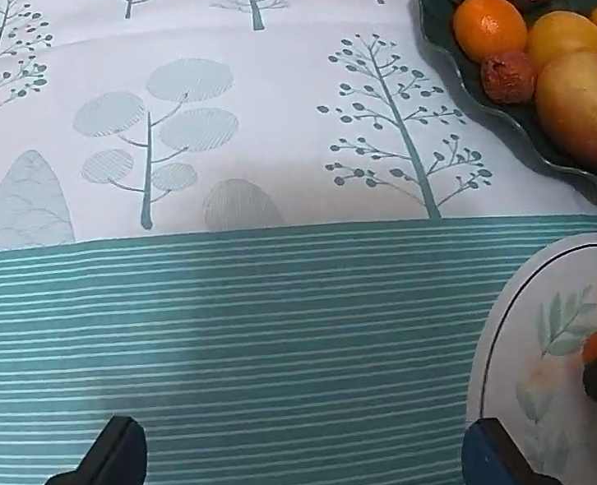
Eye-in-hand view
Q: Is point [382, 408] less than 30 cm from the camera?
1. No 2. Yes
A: 2
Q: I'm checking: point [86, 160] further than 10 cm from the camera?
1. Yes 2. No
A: 1
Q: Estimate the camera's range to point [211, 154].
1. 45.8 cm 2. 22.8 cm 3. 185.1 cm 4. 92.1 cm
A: 2
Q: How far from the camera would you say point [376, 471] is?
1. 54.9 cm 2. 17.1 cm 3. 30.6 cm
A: 2
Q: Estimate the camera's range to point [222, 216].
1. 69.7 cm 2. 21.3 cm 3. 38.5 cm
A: 2
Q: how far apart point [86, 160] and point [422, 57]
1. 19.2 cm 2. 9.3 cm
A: 1
